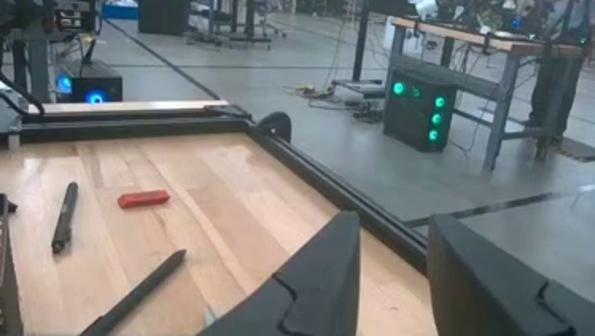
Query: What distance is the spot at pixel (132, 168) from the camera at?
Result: 654mm
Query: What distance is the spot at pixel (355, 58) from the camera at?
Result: 4903mm
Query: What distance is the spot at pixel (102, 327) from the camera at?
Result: 368mm
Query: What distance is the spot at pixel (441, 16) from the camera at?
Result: 3407mm
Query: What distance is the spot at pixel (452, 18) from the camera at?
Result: 3400mm
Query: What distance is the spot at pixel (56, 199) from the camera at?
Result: 557mm
